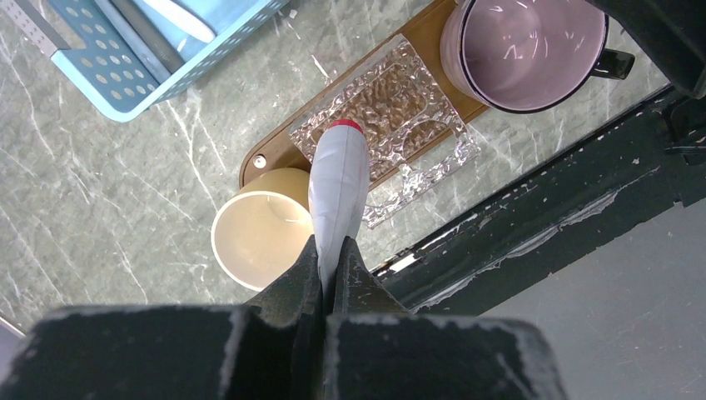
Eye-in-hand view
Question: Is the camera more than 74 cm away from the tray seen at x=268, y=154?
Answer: No

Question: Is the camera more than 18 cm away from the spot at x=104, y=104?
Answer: Yes

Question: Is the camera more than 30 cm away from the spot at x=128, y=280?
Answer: Yes

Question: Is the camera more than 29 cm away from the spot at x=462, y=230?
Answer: Yes

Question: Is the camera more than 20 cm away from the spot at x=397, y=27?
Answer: Yes

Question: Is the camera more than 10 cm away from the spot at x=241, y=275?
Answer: Yes

